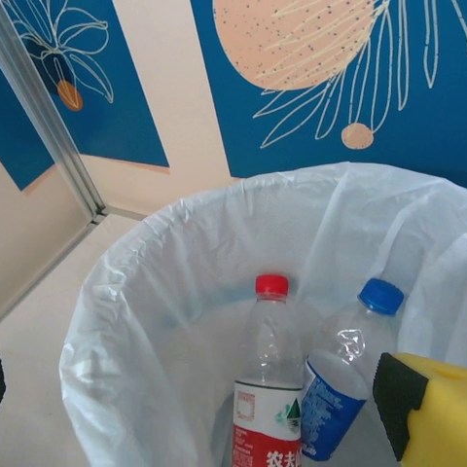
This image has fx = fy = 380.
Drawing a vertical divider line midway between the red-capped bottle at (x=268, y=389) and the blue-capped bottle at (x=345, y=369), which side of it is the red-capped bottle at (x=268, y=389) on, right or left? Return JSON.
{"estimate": "left"}
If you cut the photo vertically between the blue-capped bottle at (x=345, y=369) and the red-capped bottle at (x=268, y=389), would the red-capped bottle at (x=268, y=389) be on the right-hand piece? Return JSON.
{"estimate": "no"}
